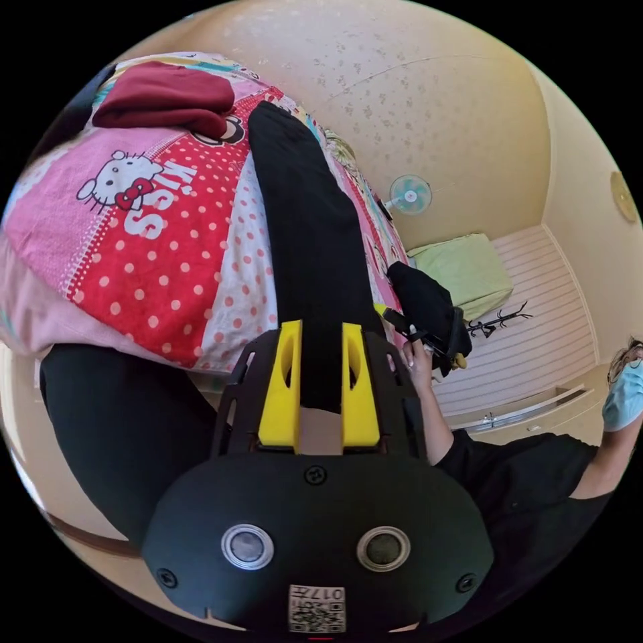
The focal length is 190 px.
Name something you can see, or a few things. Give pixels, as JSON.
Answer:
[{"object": "fan", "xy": [408, 194]}, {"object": "dark red garment", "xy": [167, 96]}, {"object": "green cushion", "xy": [461, 268]}, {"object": "black long pants", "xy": [305, 222]}, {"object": "patterned bedspread", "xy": [153, 227]}]

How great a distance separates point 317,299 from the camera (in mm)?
297
